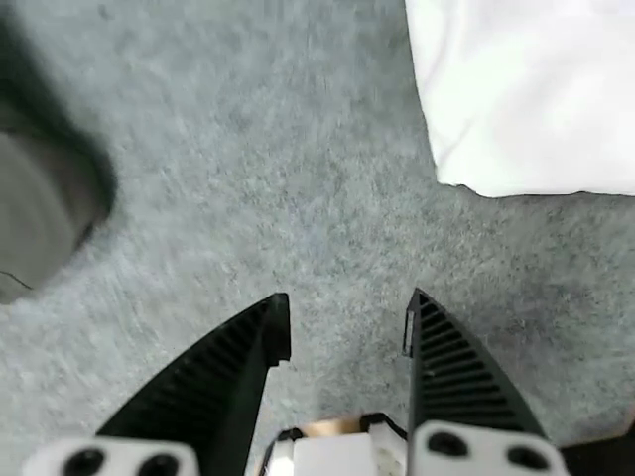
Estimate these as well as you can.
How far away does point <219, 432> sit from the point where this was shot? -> Approximately 8.2cm.
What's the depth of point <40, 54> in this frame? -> 20.9cm, roughly.
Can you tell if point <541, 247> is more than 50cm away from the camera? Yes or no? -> No.
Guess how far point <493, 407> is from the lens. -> Somewhere near 8.4cm.
